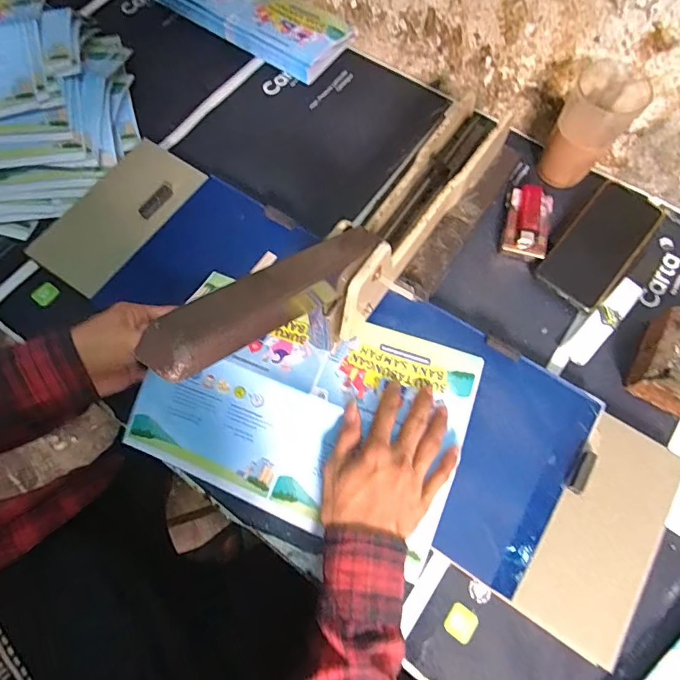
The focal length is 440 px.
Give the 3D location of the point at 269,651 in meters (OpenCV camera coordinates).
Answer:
(-0.071, 0.313, 0.445)

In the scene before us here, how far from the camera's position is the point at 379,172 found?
1.980ft

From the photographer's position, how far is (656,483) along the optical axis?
1.371 ft

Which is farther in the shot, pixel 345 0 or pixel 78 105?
pixel 345 0

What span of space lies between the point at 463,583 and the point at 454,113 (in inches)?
19.09

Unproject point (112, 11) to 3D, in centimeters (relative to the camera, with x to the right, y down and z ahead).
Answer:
(-36.1, -52.1, 70.3)

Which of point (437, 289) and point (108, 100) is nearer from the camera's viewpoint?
point (437, 289)

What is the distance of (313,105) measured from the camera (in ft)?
2.053

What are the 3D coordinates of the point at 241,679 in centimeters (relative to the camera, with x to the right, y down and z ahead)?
(-9.5, 32.8, 42.9)

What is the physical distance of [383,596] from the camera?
0.330 meters

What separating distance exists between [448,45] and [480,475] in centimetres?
55.2

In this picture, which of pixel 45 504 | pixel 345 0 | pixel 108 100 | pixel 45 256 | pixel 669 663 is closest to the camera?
pixel 669 663

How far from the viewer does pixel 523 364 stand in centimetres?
45.9

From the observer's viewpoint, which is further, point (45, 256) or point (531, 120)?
point (531, 120)

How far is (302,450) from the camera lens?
1.388 feet

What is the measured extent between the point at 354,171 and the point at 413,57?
19.9 centimetres

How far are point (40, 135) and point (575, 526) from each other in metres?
0.721

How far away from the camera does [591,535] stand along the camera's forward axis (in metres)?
0.396

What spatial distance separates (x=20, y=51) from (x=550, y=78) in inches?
25.54

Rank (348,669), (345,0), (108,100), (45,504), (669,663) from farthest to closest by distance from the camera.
1. (345,0)
2. (108,100)
3. (45,504)
4. (669,663)
5. (348,669)

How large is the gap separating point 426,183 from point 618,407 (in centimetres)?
31.4

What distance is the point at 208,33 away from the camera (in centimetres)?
67.8

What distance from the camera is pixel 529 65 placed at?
0.549 metres
